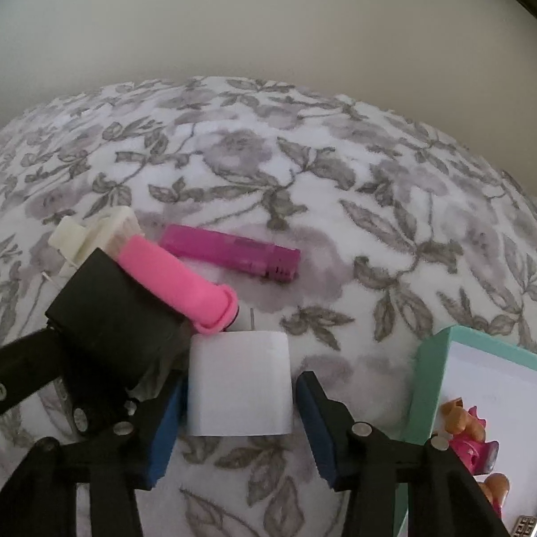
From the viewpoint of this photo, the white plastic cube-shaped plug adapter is 10.2 cm away.
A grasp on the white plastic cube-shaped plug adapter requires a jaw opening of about 4.1 cm.
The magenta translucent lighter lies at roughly 15.0 cm from the camera.
